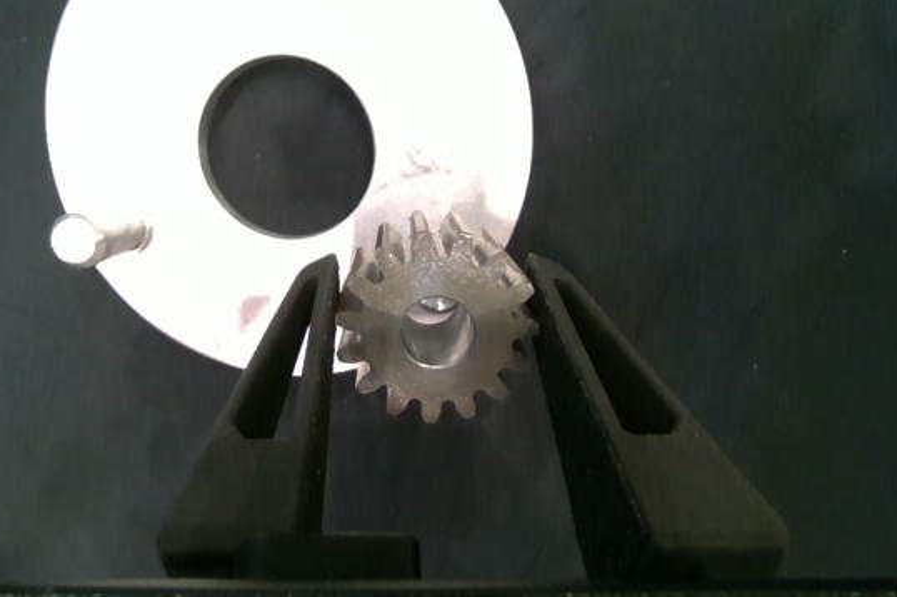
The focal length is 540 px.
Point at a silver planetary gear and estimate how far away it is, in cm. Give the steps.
Position in the image: (435, 331)
Edges: (342, 295), (526, 337)
Size in the image = sqrt((526 - 342)**2 + (337 - 295)**2) = 189 px
Physical size ~ 3.8 cm
Depth = focal length * physical size / size in the image = 540 * 3.8 / 189 = 10.9 cm
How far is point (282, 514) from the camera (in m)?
0.067
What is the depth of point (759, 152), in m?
0.154
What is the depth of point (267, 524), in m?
0.066
